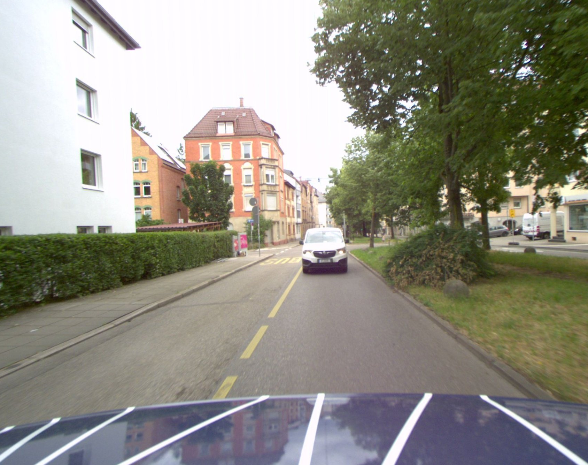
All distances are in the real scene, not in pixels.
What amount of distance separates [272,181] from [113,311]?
110ft

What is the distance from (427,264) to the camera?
793 centimetres

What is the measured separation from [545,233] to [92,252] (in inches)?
1349

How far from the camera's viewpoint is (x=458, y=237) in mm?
7628

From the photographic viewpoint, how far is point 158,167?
40.7m

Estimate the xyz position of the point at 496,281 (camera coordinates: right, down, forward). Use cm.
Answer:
(519, 123, 761)

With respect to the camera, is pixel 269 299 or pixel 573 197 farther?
pixel 573 197

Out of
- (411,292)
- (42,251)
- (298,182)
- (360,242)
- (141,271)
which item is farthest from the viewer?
(298,182)

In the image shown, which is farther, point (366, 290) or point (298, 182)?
point (298, 182)

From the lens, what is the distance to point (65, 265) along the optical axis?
8370mm

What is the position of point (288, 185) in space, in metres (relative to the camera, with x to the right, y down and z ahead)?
(-0.63, -8.09, 54.69)

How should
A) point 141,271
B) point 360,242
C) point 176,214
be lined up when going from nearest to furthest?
point 141,271, point 360,242, point 176,214

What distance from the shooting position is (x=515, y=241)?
26518mm

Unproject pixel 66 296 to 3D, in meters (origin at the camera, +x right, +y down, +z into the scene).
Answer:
(-5.61, 1.59, 8.48)

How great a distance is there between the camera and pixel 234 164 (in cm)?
4002

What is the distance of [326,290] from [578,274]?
6616 mm

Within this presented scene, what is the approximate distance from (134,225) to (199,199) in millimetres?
8328

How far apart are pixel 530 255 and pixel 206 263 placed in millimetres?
15597

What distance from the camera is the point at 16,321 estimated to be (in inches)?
284

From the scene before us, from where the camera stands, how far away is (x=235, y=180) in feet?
132

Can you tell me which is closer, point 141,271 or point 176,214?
point 141,271

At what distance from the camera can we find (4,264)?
6.91 metres

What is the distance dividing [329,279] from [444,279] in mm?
4184
